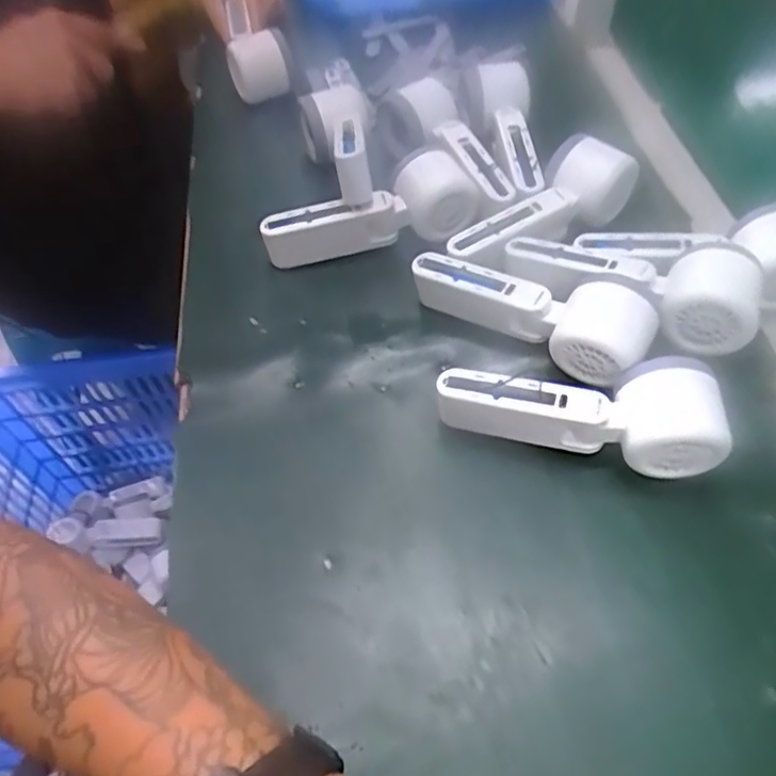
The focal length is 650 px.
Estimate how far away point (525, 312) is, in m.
0.417
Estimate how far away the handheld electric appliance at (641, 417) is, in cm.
39.6
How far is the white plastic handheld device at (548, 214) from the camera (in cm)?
50.0
